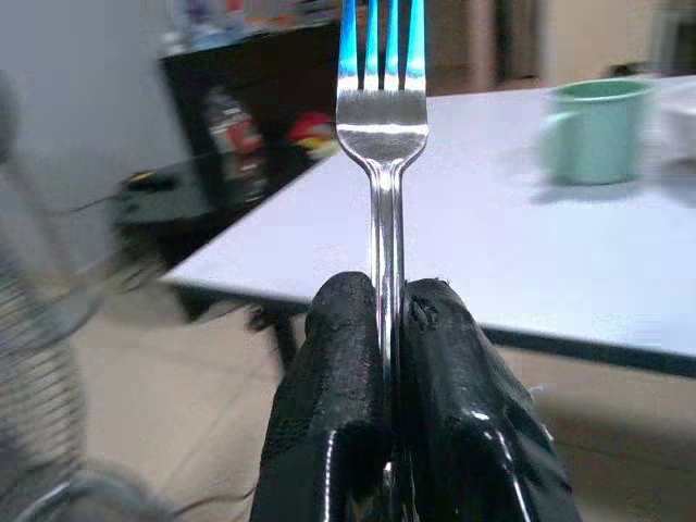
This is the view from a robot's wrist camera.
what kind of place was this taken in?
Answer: An indoor room with a pale tiled floor and a white-topped table.
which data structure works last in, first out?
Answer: a stack
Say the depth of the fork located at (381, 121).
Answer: 119 mm
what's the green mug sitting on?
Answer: the white table
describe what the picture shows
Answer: A black two-fingered gripper holds a metal fork upright in front of a white table with a green mug on it, with a fan at the left and some clutter behind.
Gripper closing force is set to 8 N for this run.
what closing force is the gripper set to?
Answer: 8 N
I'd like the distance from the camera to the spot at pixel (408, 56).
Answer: 126 mm
